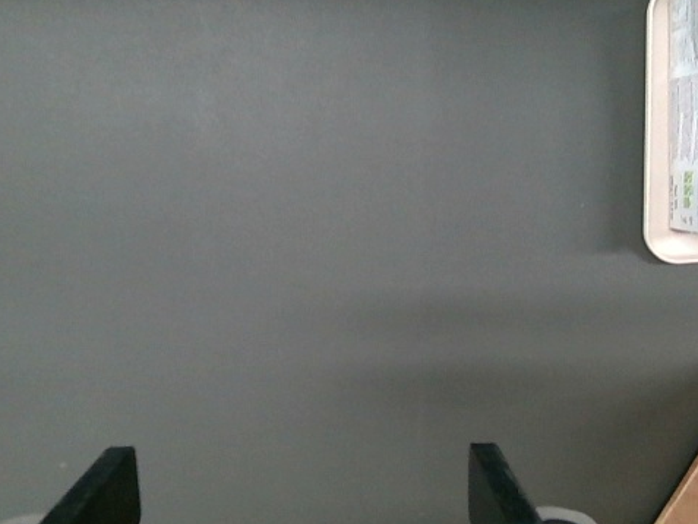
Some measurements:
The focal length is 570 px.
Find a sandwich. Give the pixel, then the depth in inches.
not visible
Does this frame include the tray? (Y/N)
Y
